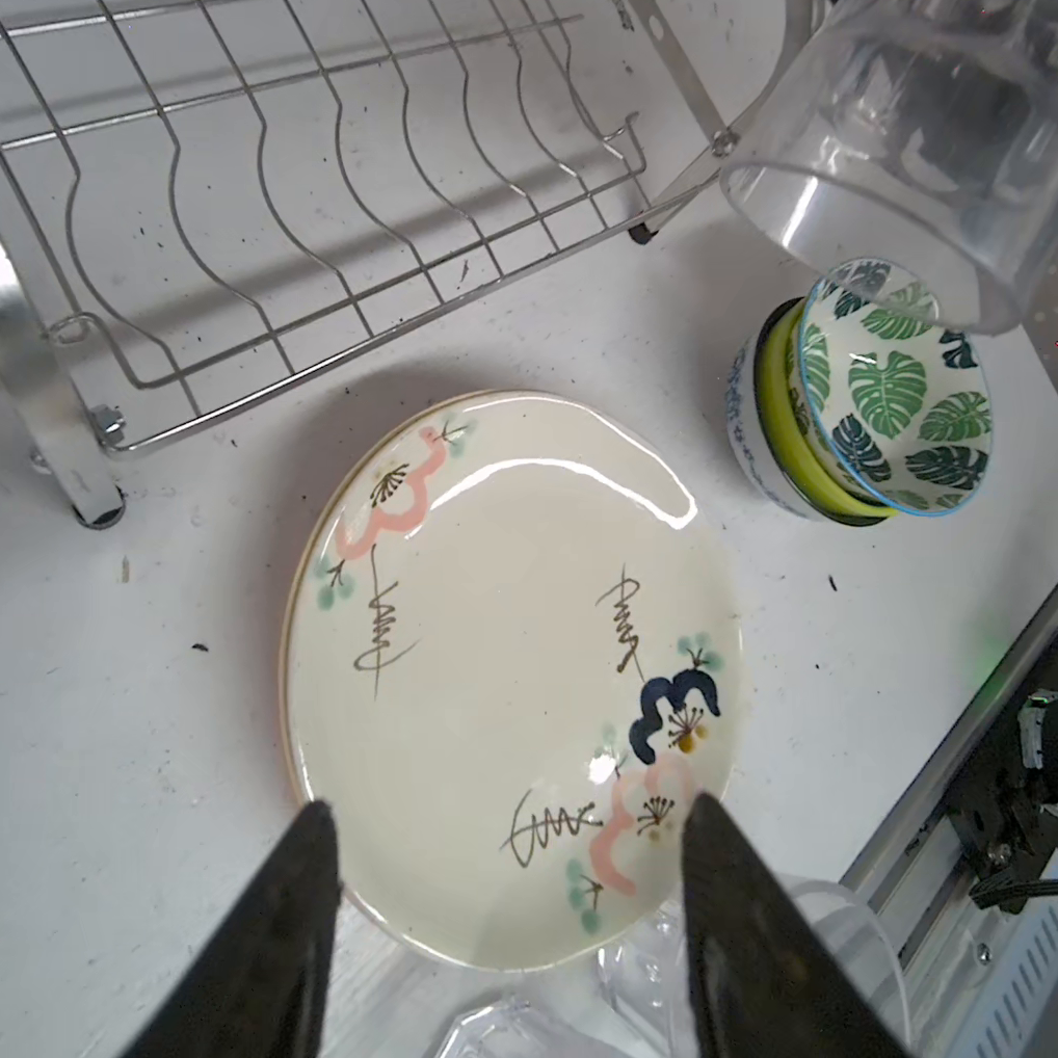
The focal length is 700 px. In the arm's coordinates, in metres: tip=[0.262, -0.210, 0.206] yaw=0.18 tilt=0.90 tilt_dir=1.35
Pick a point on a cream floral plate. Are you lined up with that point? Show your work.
Cream floral plate: at (514, 668)
Spot straight below the gripper: (283, 752)
Gap right in the picture ≈ 0.090 m
Gap up in the picture ≈ 0.025 m
Picture right, in the arm's axes = (cos(yaw), sin(yaw)) = (cos(0.18), sin(0.18)) = (0.984, 0.179)
Picture up, in the arm's axes = (-sin(yaw), cos(yaw)) = (-0.179, 0.984)
Move = gap right · picture right + gap up · picture up = 0.090 · (0.984, 0.179) + 0.025 · (-0.179, 0.984) = (0.084, 0.041) m
Target = tip + move = (0.262, -0.210) + (0.084, 0.041) = (0.346, -0.169) m
Distance to move = √(0.084² + 0.041²) = 0.093 m
Lined up (within 0.02 m)? 0.093 ≥ 0.02, so no
